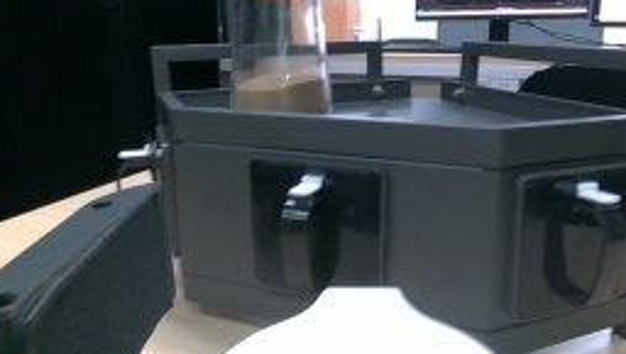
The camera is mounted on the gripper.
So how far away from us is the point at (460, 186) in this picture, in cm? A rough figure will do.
Roughly 23 cm.
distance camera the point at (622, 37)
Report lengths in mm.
Roughly 1831 mm.
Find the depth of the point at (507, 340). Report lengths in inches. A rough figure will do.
Roughly 10 in.
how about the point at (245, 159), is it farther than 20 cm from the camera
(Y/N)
Y.
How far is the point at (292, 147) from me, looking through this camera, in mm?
Roughly 280 mm.
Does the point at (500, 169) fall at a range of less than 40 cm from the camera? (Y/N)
Y.
